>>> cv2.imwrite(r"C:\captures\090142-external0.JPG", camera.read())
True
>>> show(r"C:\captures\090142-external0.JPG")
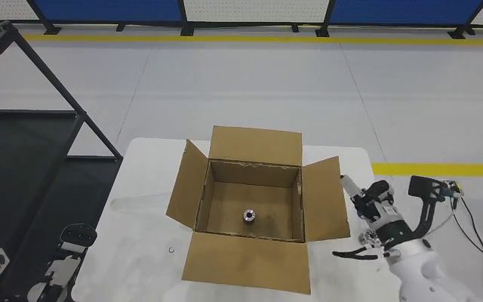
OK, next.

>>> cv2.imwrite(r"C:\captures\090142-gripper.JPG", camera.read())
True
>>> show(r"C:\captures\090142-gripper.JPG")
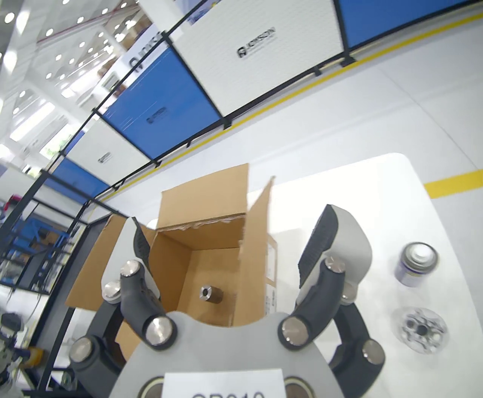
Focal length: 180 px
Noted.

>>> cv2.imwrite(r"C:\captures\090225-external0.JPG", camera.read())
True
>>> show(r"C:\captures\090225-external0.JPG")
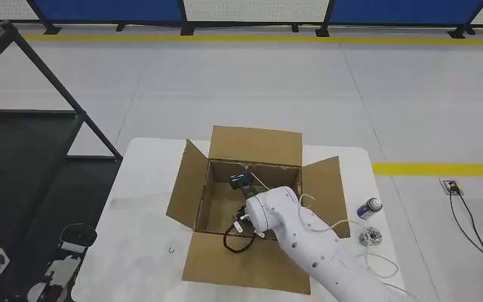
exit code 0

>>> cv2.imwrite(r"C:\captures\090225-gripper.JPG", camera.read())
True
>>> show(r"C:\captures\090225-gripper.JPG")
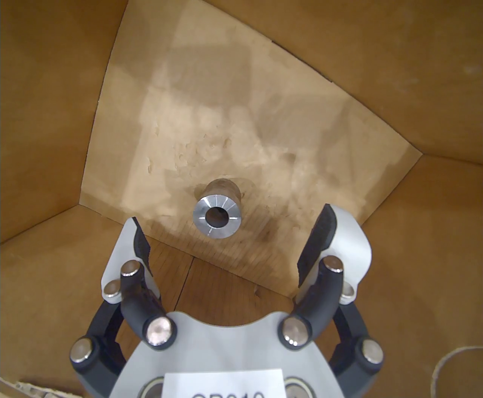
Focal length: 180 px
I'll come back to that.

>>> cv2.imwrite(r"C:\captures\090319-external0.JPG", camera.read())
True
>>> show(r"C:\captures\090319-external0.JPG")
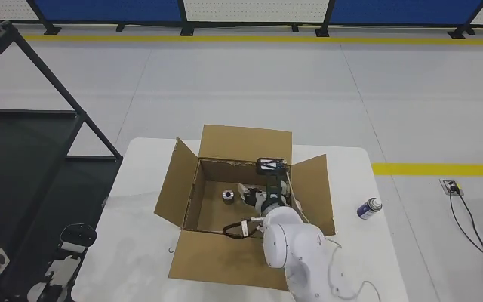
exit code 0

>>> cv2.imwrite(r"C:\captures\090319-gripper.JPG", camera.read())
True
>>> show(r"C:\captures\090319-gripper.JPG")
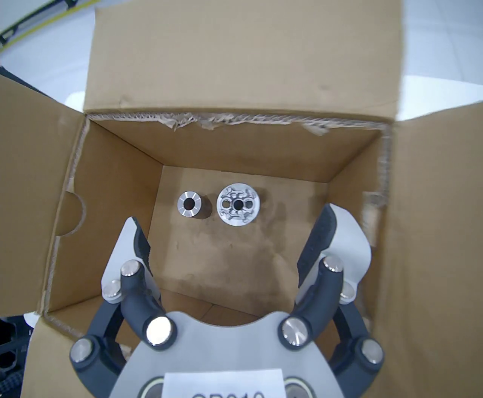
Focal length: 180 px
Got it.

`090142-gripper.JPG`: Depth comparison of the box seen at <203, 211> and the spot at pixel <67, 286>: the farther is the spot at pixel <67, 286>.
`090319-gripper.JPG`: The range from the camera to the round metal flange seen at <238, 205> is 247 mm.
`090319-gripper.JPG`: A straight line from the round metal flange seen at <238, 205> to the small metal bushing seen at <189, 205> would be 77 mm long.
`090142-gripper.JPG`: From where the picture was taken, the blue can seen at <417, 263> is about 226 mm away.
